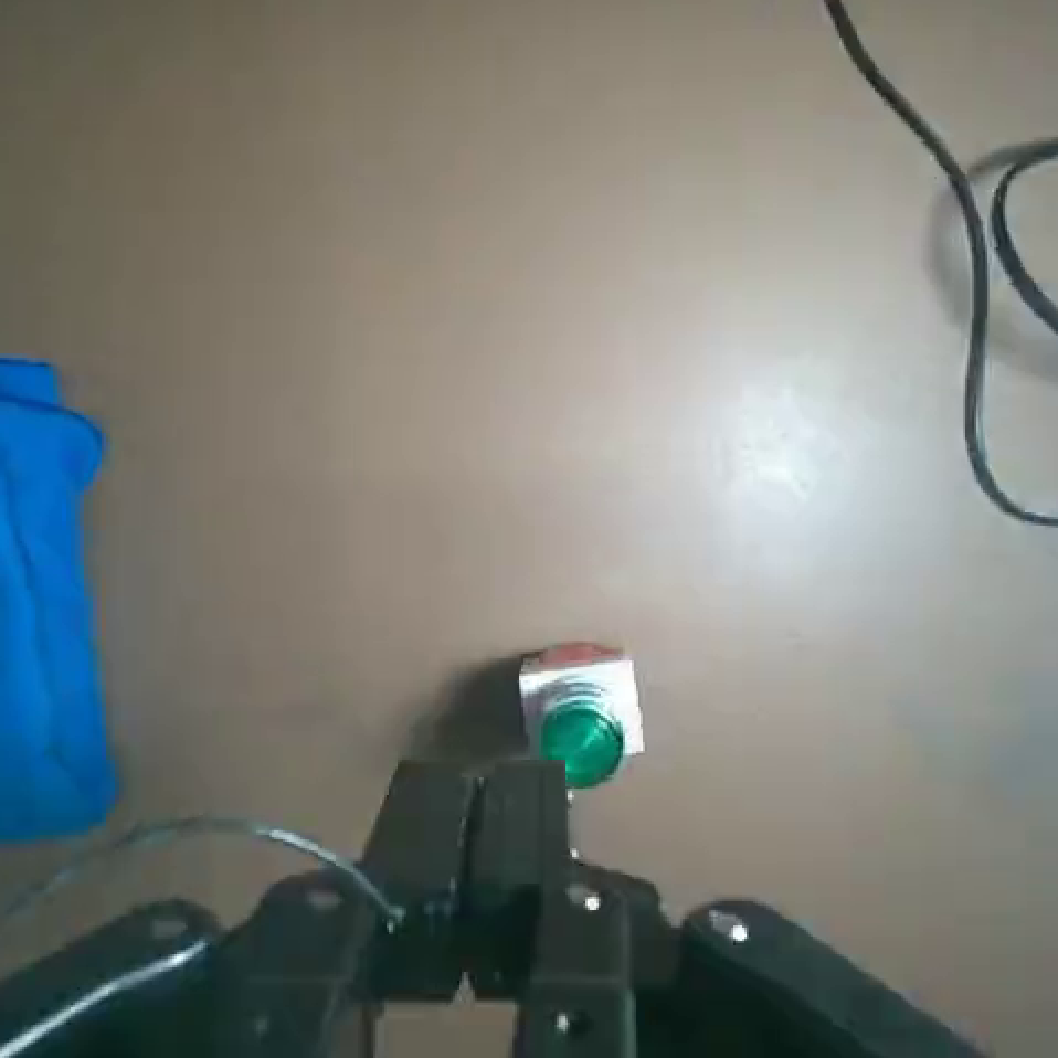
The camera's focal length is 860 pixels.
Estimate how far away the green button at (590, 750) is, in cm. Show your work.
True span ≈ 2.4 cm
Endpoints: (551, 711), (612, 772)
Apparent span = √((612 - 551)² + (772 - 711)²) = 86 px
Depth = focal length × true span / apparent span = 860 × 2.4 / 86 = 24.0 cm
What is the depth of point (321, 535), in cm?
31.8
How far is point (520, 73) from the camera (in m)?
0.30
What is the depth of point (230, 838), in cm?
33.0
